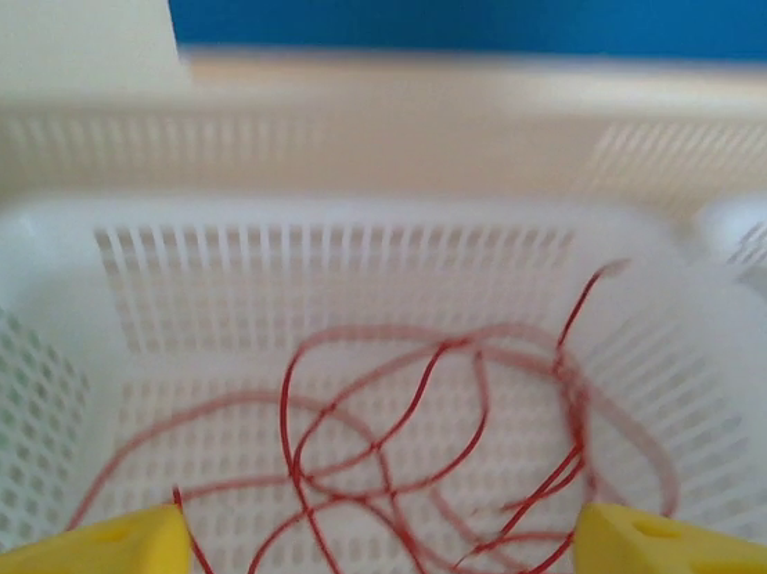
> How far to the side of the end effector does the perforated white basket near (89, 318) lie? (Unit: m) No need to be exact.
Looks like 0.15 meters left.
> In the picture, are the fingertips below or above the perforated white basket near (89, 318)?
In the picture, the fingertips are below the perforated white basket near (89, 318).
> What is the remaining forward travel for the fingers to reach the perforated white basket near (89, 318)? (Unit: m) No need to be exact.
It's 0.19 meters.
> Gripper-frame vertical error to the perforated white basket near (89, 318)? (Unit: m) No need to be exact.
It's 0.05 meters down in the gripper's frame.
